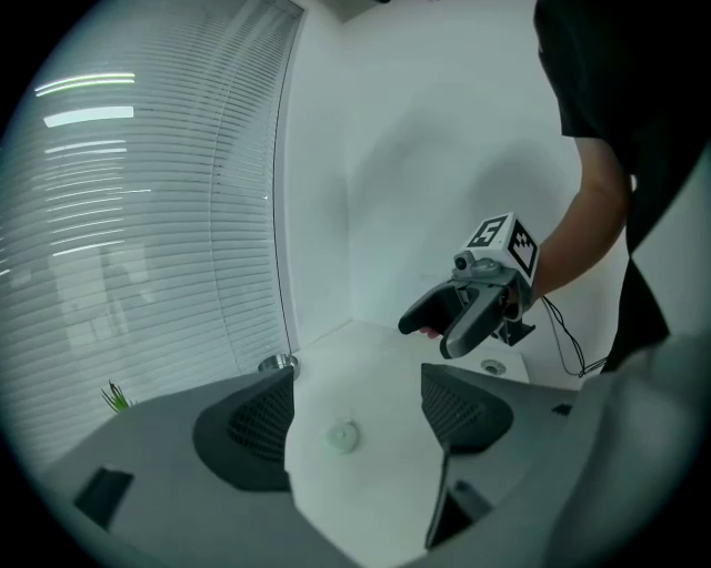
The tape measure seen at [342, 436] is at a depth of 0.219 m.
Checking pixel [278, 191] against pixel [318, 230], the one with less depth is pixel [278, 191].
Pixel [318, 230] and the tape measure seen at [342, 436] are 0.532 m apart.
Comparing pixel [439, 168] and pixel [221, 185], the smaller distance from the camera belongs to pixel [221, 185].
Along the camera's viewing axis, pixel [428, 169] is 0.425 m out.
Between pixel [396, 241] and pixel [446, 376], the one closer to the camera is pixel [446, 376].
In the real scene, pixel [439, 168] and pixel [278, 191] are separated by 0.466 m, point to point.
